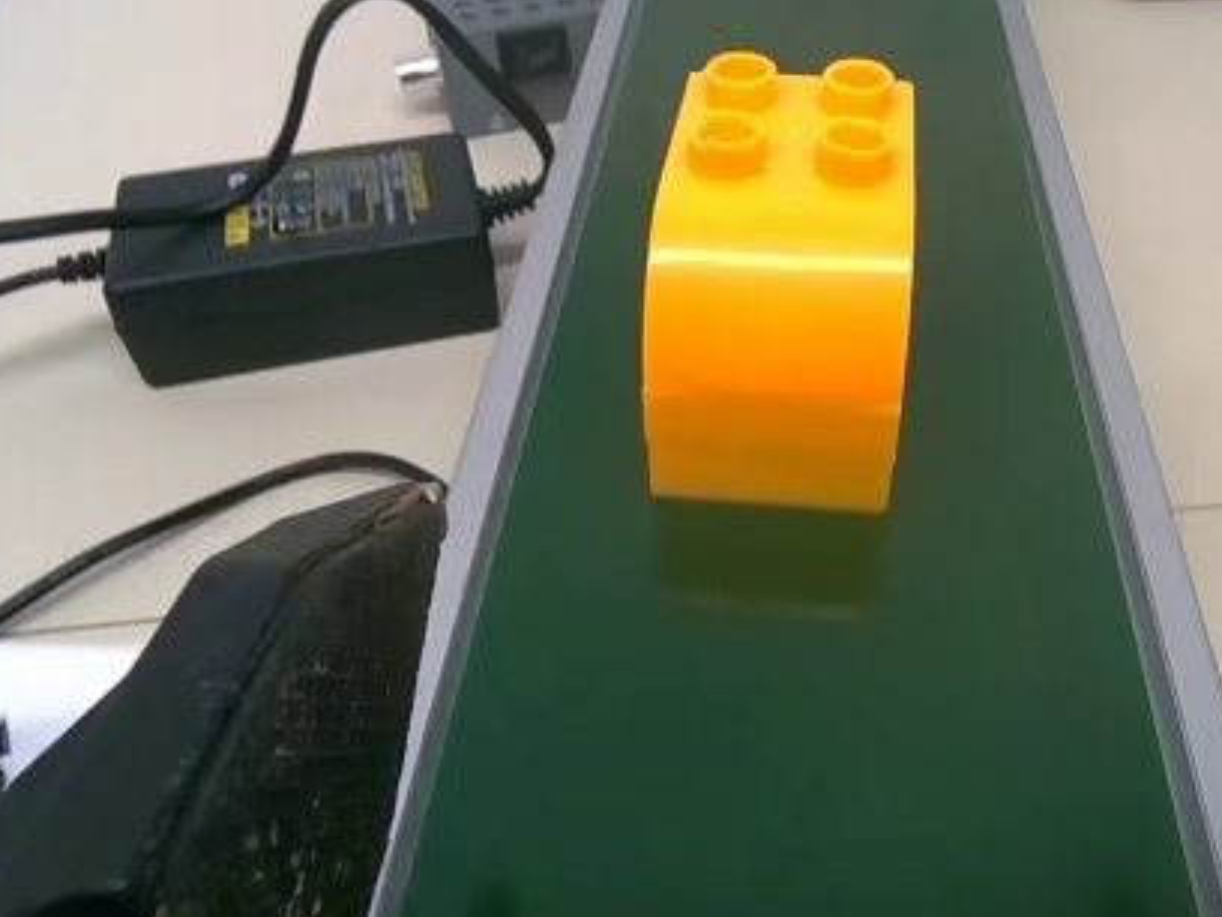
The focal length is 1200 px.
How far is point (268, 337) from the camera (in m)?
0.306
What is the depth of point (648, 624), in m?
0.141
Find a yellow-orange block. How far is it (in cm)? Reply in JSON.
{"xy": [780, 286], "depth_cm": 12.9}
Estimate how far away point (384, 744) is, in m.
0.087
